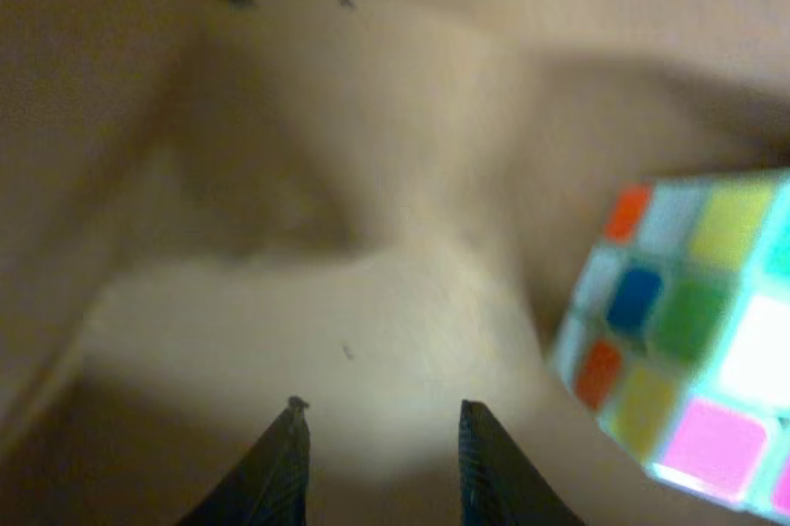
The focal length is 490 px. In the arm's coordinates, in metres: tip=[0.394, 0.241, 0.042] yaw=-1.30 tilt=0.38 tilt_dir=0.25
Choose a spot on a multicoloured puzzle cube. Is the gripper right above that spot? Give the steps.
Multicoloured puzzle cube: pixel (704, 358)
Going straight down, the gripper lands at: (369, 364)
Offset right in the picture ≈ 0.059 m
Offset up in the picture ≈ 0.017 m
Picture right, in the arm's axes = (cos(yaw), sin(yaw)) = (cos(-1.30), sin(-1.30)) = (0.267, -0.964)
Picture up, in the arm's axes = (-sin(yaw), cos(yaw)) = (0.964, 0.267)
Move = offset right × picture right + offset up × picture up = 0.059 × (0.267, -0.964) + 0.017 × (0.964, 0.267) = (0.032, -0.052) m
Target = tip + move = (0.394, 0.241) + (0.032, -0.052) = (0.426, 0.189) m
Distance to move = √(0.032² + (-0.052)²) = 0.061 m
Lined up (within 0.02 m)? 0.061 ≥ 0.02, so no
